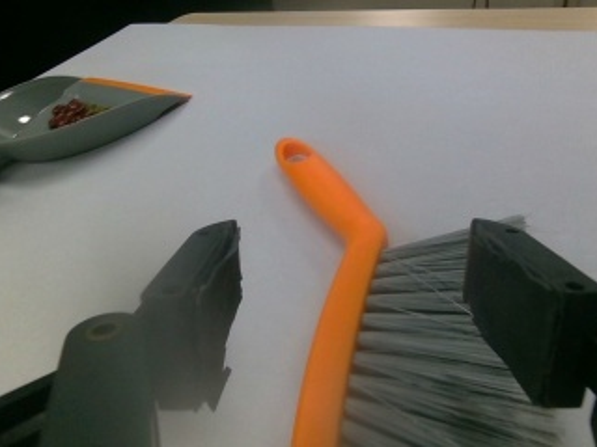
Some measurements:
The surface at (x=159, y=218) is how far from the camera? 25 cm
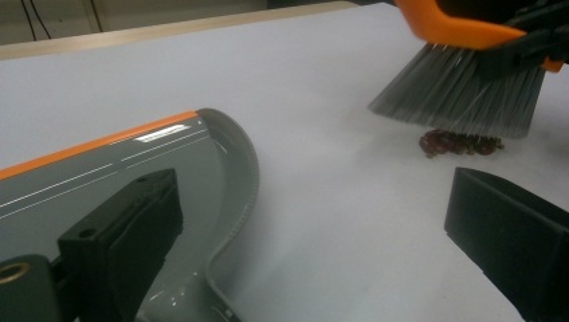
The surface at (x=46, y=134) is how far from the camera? 21 cm
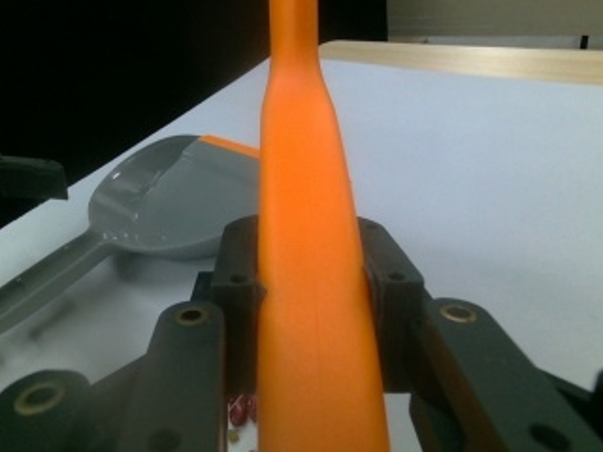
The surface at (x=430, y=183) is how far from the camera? 28 cm
